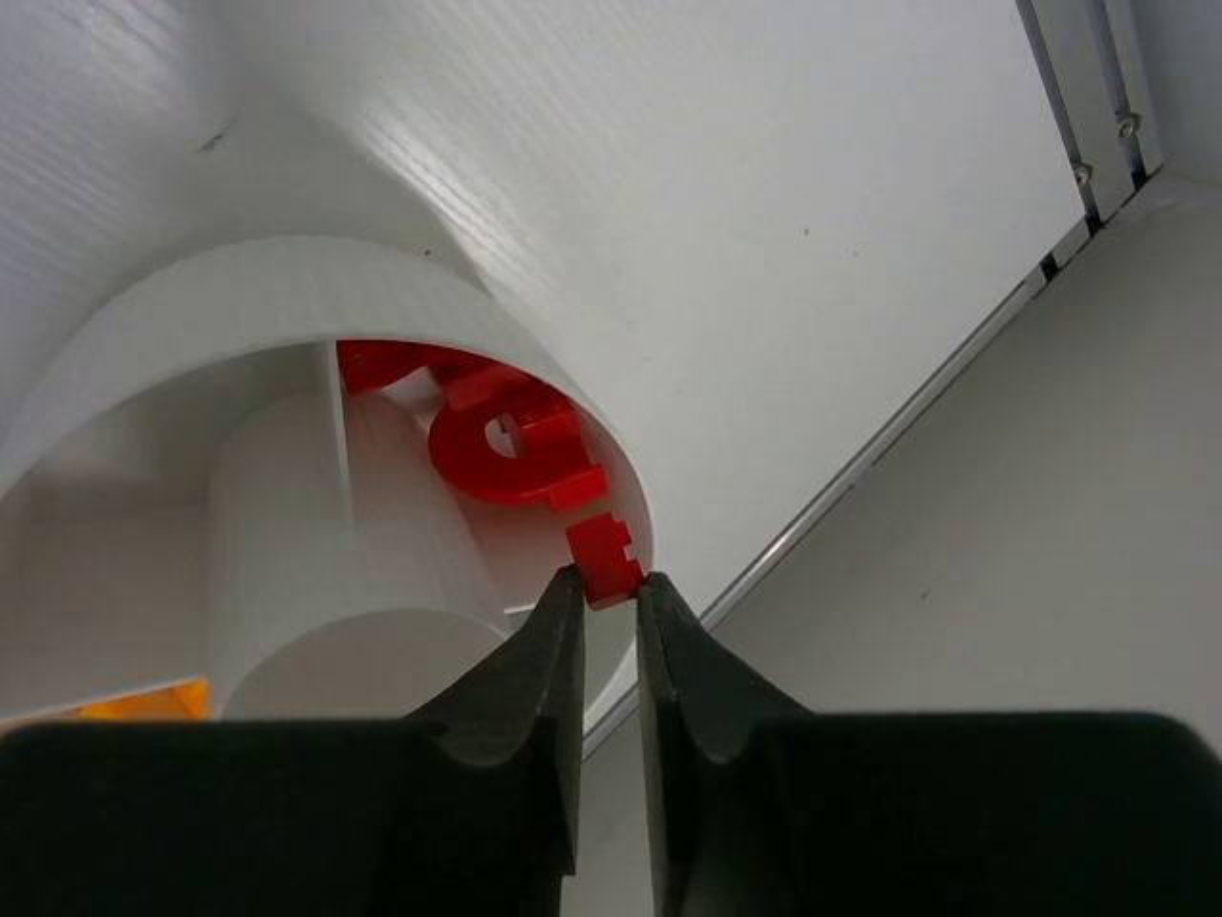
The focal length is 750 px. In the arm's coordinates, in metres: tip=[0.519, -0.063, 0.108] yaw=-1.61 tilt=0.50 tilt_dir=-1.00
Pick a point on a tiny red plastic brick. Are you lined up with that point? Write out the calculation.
Tiny red plastic brick: pixel (613, 577)
Going straight down, the gripper lands at: (500, 410)
Offset right in the image: about -0.002 m
Offset up in the image: about 0.006 m, after correcting for the viewing angle (in raw pixels, the point is below the landing spot)
Image right, in the arm's axes = (cos(yaw), sin(yaw)) = (cos(-1.61), sin(-1.61)) = (-0.039, -0.999)
Image up, in the arm's axes = (-sin(yaw), cos(yaw)) = (0.999, -0.039)
Move = offset right * image right + offset up * image up = -0.002 * (-0.039, -0.999) + 0.006 * (0.999, -0.039) = (0.006, 0.002) m
Target = tip + move = (0.519, -0.063) + (0.006, 0.002) = (0.525, -0.061) m
Length of the move = sqrt(0.006^2 + 0.002^2) = 0.006 m
Lined up (within 0.02 m)? 0.006 < 0.02, so yes
